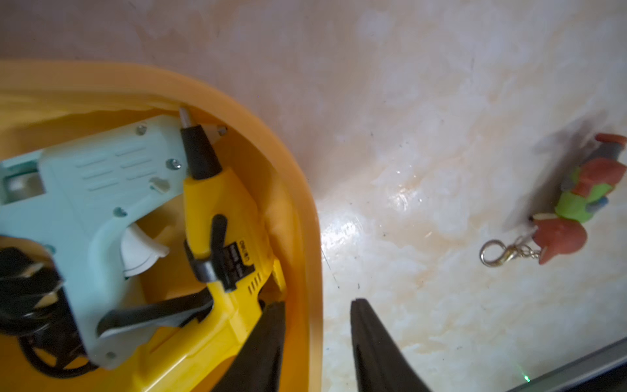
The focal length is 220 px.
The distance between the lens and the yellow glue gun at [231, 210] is 11cm.
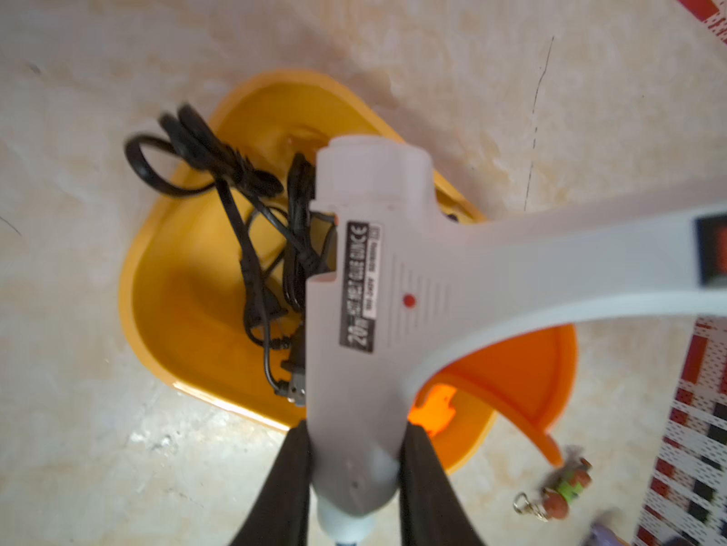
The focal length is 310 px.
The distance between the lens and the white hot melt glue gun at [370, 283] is 7cm.
